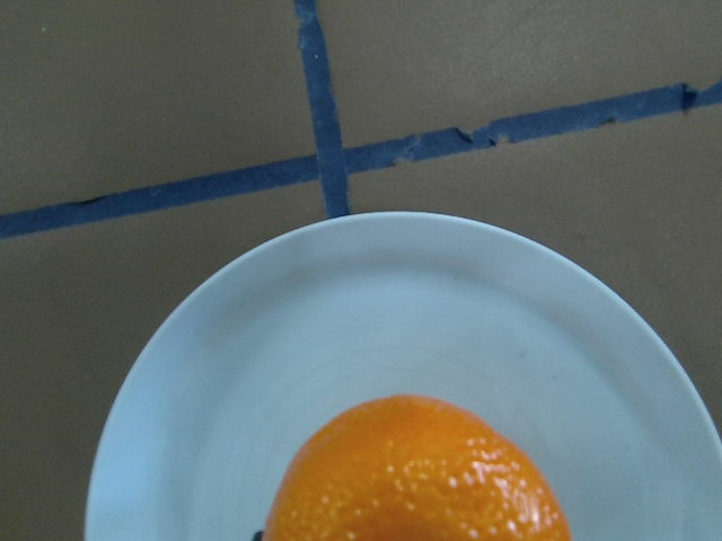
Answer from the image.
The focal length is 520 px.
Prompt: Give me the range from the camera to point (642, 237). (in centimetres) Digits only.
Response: 17.4

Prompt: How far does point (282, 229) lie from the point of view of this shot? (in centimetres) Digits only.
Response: 19.0

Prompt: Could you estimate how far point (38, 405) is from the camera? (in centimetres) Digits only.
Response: 19.0

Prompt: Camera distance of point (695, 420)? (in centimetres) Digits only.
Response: 14.6

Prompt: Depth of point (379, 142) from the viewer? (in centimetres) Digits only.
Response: 19.1

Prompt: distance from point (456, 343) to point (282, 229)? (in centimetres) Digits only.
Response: 7.4

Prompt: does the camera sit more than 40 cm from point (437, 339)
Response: No.

